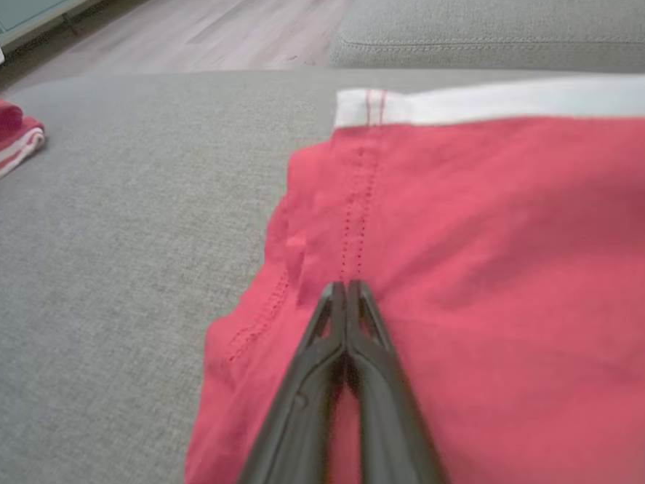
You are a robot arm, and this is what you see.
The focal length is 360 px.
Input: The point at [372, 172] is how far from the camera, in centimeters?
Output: ~14.0 cm
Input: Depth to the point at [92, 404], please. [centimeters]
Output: ~11.6 cm
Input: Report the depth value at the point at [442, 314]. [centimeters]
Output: ~10.2 cm
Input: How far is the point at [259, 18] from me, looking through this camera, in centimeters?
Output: ~163.9 cm
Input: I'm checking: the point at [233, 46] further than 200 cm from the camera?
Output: No
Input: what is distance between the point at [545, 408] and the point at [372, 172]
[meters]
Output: ~0.096 m
